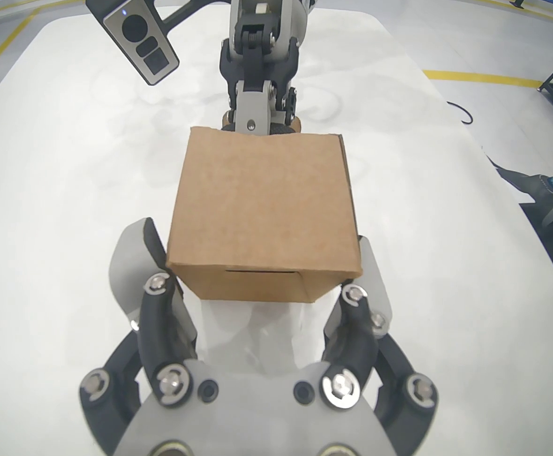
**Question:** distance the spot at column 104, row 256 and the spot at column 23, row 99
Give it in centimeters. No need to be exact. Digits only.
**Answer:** 26

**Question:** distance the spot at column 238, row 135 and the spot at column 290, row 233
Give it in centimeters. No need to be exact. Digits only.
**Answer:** 6

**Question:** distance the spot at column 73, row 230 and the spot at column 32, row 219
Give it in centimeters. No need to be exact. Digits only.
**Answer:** 4

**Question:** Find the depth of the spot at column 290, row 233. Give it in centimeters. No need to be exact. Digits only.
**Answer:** 9

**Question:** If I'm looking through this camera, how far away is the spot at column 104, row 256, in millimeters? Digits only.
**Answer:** 155

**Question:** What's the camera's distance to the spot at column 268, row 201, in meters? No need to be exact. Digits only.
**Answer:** 0.10

